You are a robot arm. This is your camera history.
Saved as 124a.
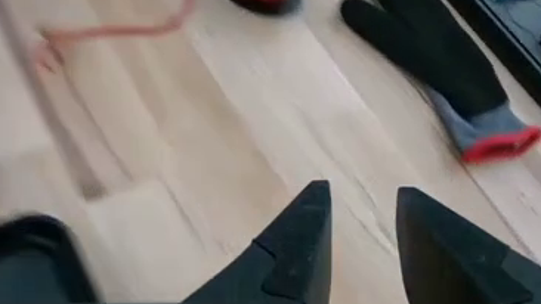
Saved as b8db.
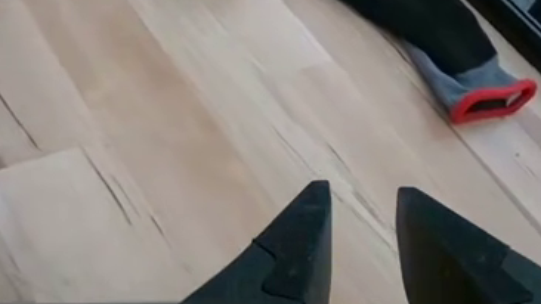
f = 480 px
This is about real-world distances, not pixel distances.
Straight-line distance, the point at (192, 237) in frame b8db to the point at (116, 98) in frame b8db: 6.6 centimetres.
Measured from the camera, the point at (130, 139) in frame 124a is 22.8 centimetres away.
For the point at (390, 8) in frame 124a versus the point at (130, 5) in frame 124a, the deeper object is the point at (390, 8) in frame 124a.
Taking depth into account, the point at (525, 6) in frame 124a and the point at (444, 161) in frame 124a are 252.1 centimetres apart.
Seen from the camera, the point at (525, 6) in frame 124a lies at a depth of 235.8 centimetres.
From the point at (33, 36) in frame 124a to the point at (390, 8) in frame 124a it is 24.5 centimetres.
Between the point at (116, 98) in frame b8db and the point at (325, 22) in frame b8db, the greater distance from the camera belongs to the point at (325, 22) in frame b8db.
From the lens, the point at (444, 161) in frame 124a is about 30.2 centimetres away.
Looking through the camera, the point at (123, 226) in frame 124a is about 20.5 centimetres away.
